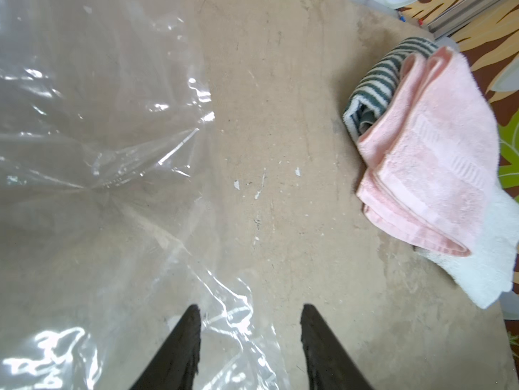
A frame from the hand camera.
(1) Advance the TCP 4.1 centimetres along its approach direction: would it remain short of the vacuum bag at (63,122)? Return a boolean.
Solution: true
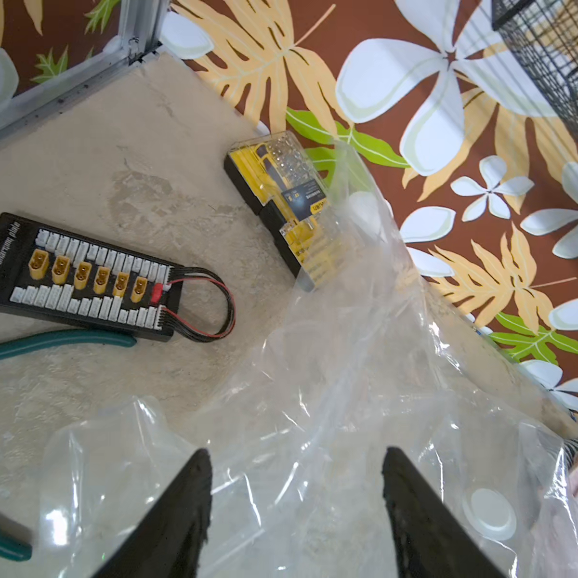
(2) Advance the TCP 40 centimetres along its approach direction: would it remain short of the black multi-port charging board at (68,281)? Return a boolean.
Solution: false
